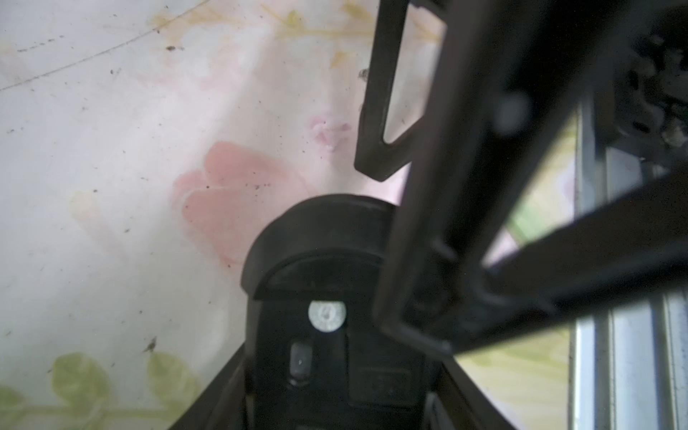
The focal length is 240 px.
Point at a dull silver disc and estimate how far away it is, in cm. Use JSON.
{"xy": [326, 315], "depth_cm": 6.5}
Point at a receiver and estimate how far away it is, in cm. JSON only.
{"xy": [300, 359], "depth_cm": 6.6}
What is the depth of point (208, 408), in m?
0.061
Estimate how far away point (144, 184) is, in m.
0.113
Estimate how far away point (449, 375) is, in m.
0.071
